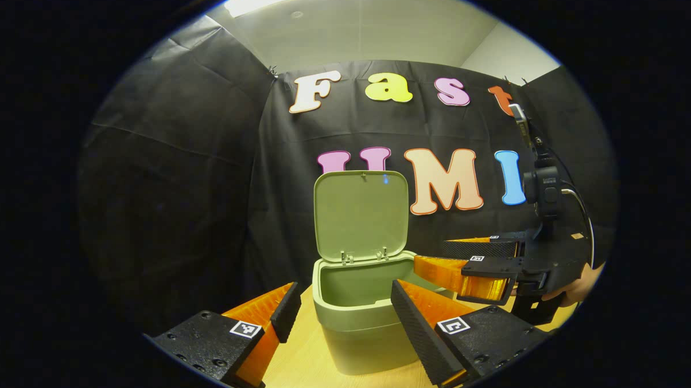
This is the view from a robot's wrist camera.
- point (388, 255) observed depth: 364mm
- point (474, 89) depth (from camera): 631mm
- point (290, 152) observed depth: 799mm
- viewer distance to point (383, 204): 359mm
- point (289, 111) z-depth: 809mm
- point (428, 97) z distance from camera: 696mm
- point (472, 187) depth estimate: 640mm
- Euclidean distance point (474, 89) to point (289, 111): 989mm
